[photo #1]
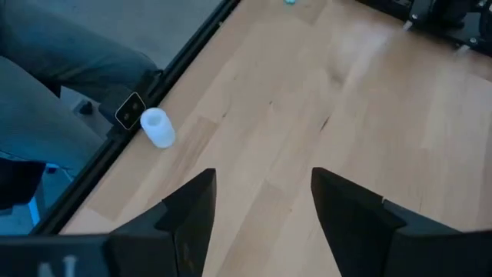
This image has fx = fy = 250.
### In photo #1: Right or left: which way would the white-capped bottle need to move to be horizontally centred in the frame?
right

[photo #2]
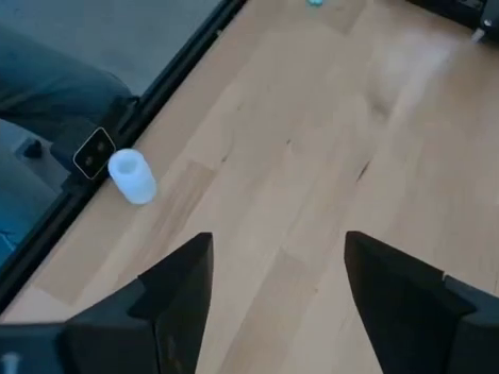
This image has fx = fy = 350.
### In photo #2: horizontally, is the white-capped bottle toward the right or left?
left

